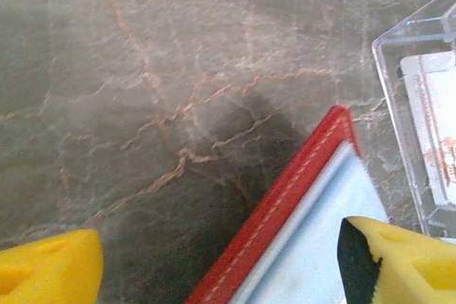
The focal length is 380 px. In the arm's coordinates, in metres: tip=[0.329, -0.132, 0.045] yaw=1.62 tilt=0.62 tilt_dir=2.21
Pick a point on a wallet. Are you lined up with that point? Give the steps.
Wallet: pixel (274, 275)
Where the gripper would land, going straight down: (167, 193)
Gap right in the image: about 0.023 m
Gap up in the image: about -0.022 m
Image right, in the arm's axes = (cos(yaw), sin(yaw)) = (cos(1.62), sin(1.62)) = (-0.049, 0.999)
Image up, in the arm's axes = (-sin(yaw), cos(yaw)) = (-0.999, -0.049)
Move = gap right * image right + gap up * image up = 0.023 * (-0.049, 0.999) + (-0.022) * (-0.999, -0.049) = (0.021, 0.024) m
Target = tip + move = (0.329, -0.132) + (0.021, 0.024) = (0.350, -0.108) m
Distance to move = sqrt(0.021^2 + 0.024^2) = 0.032 m
Lined up (within 0.02 m)? 0.032 >= 0.02, so no
